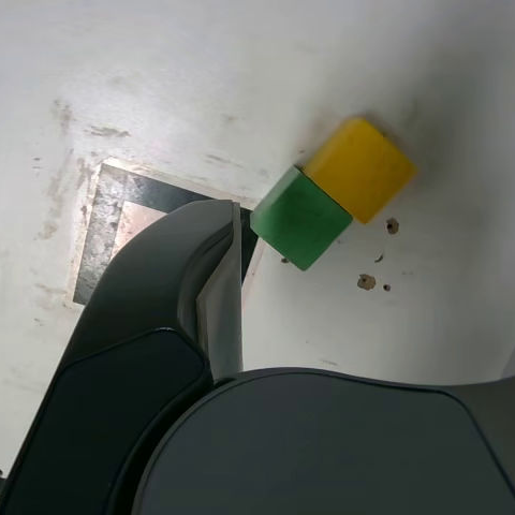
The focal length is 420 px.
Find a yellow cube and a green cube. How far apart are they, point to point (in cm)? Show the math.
Yellow cube: pixel (358, 166), depth ≈ 22.4 cm
Green cube: pixel (296, 219), depth ≈ 23.0 cm
Gap in the image plane ≈ 4.3 cm
Depth gap = 23.0 − 22.4 = 0.6 cm
Distance = √(gap in the image plane² + depth gap²) = √(4.3² + 0.6²) = 4.3 cm
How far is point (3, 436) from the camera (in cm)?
32.7
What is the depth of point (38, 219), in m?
0.273
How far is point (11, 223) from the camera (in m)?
0.274
